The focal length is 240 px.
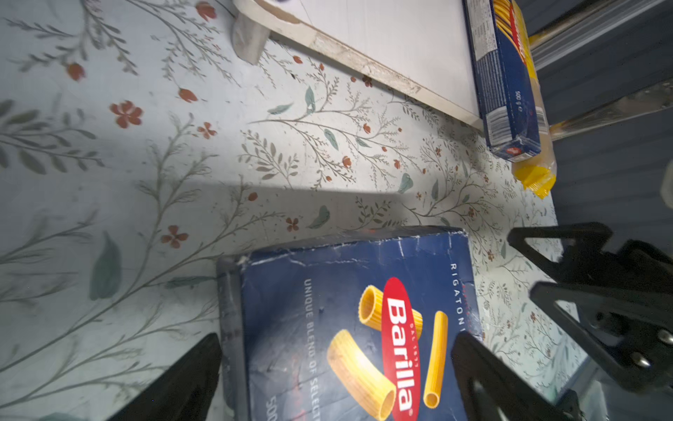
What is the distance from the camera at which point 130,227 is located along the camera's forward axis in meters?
0.144

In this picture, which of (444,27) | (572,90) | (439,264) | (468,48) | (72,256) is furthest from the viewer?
(572,90)

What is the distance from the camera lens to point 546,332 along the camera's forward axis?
0.452 meters

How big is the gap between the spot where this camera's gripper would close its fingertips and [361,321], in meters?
0.049

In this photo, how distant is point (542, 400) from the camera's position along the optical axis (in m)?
0.064

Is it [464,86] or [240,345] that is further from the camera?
[464,86]

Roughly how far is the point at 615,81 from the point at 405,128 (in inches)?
25.69

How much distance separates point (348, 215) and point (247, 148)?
10.8cm

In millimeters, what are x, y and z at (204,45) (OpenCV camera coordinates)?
(-104, -121, 185)

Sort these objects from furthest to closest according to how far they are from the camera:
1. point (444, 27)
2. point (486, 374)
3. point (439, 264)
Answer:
1. point (444, 27)
2. point (439, 264)
3. point (486, 374)

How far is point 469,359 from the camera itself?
8.4 centimetres

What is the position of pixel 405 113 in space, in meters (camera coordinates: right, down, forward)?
(0.091, -0.121, 0.316)

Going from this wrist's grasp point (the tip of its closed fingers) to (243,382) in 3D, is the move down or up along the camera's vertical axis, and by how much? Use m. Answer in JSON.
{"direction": "down", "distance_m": 0.020}

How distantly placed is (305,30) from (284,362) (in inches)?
7.57

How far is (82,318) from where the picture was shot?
0.127m

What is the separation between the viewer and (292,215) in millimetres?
203

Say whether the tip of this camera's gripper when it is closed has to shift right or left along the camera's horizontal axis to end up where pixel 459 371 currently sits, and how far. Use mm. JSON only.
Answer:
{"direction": "right", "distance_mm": 48}

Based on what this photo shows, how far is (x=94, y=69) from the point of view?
14.6cm

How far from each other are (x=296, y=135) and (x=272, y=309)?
153mm

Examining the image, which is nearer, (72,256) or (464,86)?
(72,256)

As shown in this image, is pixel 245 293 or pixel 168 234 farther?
pixel 168 234

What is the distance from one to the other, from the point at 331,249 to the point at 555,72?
884mm

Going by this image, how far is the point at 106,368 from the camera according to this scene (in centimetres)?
12.8

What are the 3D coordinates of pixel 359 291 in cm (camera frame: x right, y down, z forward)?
(1.3, 4.6, 14.1)

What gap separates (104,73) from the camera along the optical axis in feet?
0.487

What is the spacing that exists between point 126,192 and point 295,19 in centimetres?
15.0

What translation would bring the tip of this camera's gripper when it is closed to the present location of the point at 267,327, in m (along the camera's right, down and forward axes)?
(-0.031, -0.001, 0.013)
